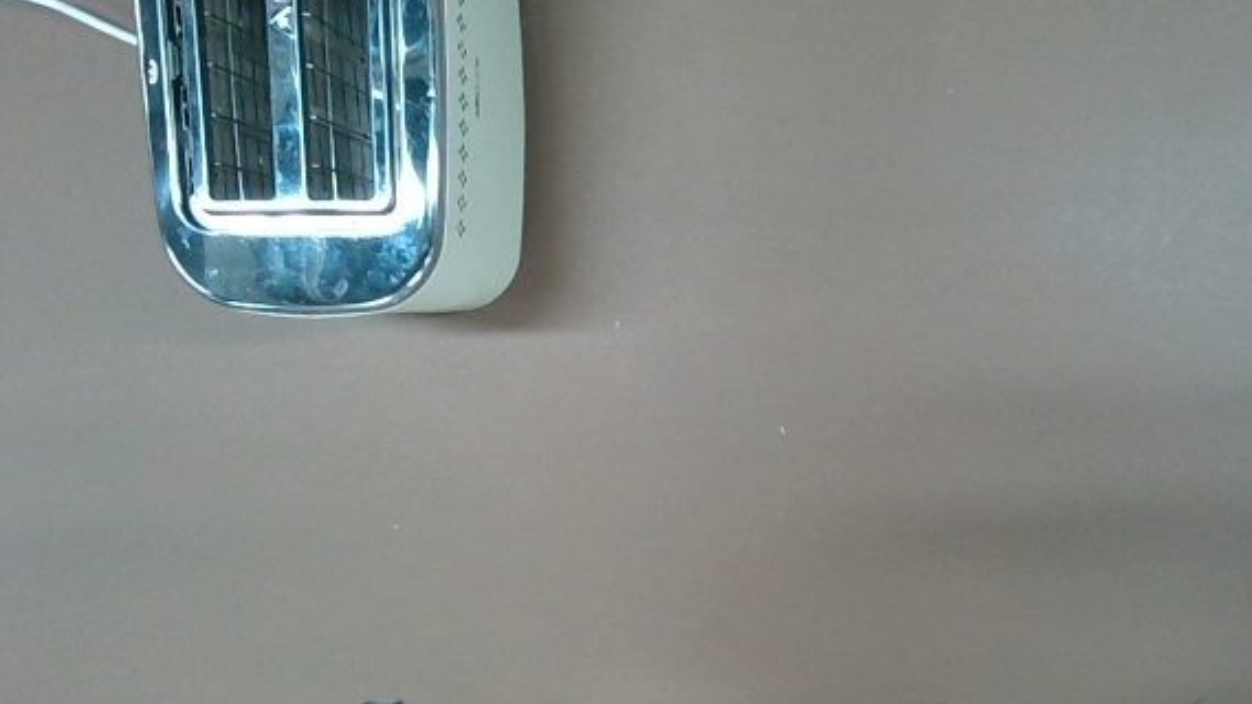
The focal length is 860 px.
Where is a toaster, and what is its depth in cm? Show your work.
Pixel: (331, 47)
Endpoints: (146, 107), (522, 107)
Span in the image = 522 - 146 = 376 px
Physical span ~ 20.8 cm
Depth = focal length * physical span / span in the image = 860 * 20.8 / 376 = 47.6 cm
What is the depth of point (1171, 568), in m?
0.61
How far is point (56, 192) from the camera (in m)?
0.61
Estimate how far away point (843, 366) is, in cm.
60.4
